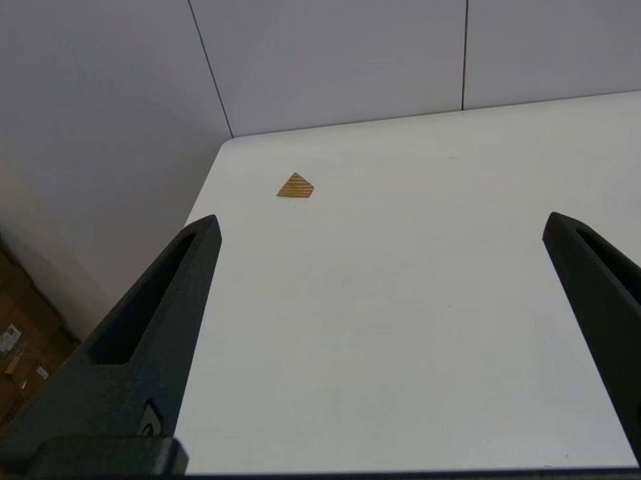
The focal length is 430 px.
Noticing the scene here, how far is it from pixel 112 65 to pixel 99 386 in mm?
759

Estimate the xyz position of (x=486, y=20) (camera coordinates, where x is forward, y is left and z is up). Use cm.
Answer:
(62.9, -25.0, 33.1)

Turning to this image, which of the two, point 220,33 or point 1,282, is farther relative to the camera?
point 1,282

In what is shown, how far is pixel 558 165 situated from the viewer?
549 millimetres

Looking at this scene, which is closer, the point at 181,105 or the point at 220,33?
the point at 220,33

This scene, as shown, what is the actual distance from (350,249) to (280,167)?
0.229 m

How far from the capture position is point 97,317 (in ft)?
3.903

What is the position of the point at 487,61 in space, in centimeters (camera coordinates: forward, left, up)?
(66.5, -26.6, 28.5)

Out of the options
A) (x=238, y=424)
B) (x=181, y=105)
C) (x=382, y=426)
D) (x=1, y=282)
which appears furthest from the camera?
(x=1, y=282)

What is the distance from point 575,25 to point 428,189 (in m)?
0.368

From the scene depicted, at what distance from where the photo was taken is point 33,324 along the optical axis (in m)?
1.103

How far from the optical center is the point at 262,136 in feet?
2.480

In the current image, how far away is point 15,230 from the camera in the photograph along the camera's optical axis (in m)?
1.005

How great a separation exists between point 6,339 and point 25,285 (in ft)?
0.429

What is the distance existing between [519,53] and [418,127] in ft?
0.631

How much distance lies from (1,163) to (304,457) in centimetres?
89.3

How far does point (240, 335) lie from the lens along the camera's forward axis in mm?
419

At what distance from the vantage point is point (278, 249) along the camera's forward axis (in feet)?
1.671

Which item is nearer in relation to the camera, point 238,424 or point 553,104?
point 238,424

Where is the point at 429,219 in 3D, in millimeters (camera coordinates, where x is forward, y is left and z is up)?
(508, -131, 25)

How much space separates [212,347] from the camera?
1.358 feet

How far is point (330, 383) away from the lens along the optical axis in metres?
0.361

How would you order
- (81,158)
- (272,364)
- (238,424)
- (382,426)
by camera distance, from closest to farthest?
(382,426) < (238,424) < (272,364) < (81,158)
